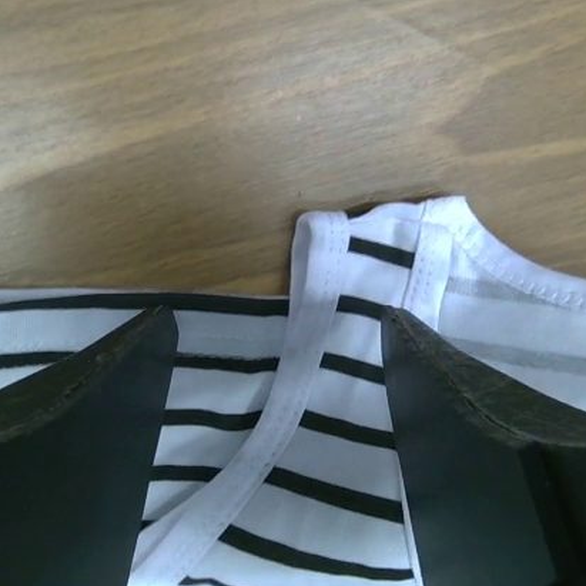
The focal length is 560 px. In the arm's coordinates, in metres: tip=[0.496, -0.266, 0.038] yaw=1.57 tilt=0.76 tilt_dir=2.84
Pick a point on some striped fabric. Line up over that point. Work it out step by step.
Striped fabric: pixel (277, 489)
Going straight down, the gripper lands at: (266, 304)
Error right in the image ≈ 0.002 m
Error up in the image ≈ -0.057 m
Image right, in the arm's axes = (cos(yaw), sin(yaw)) = (cos(1.57), sin(1.57)) = (0.001, 1.000)
Image up, in the arm's axes = (-sin(yaw), cos(yaw)) = (-1.000, 0.001)
Move = error right · image right + error up · image up = 0.002 · (0.001, 1.000) + (-0.057) · (-1.000, 0.001) = (0.057, 0.002) m
New position = tip + move = (0.496, -0.266) + (0.057, 0.002) = (0.553, -0.264) m
Distance to move = √(0.057² + 0.002²) = 0.057 m
Lined up before the move (within 0.02 m)? 0.057 ≥ 0.02, so no
